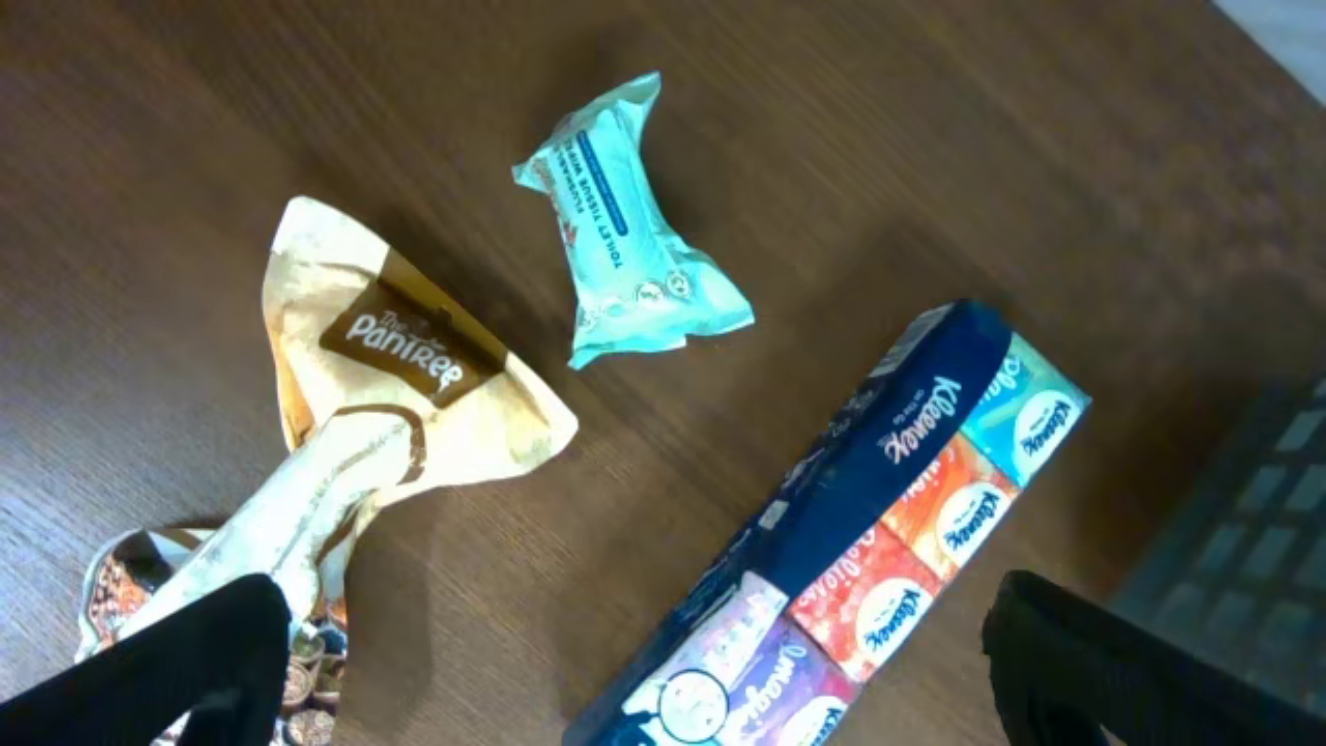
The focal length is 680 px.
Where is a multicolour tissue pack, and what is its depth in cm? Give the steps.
Location: (809, 601)
Endpoints: (760, 512), (907, 637)
Apparent size = sqrt((907 - 760)^2 + (637 - 512)^2) = 193 px
Actual size ≈ 7.8 cm
Distance from the camera = focal length * actual size / apparent size = 680 * 7.8 / 193 = 27.5 cm
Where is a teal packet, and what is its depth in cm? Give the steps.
Location: (655, 293)
Endpoints: (584, 108), (665, 350)
Apparent size = sqrt((665 - 584)^2 + (350 - 108)^2) = 255 px
Actual size ≈ 11.0 cm
Distance from the camera = focal length * actual size / apparent size = 680 * 11.0 / 255 = 29.3 cm
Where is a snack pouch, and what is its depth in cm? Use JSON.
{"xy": [421, 413], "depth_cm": 27.1}
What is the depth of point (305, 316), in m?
0.28
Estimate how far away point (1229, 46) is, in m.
0.40
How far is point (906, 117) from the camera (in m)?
0.36
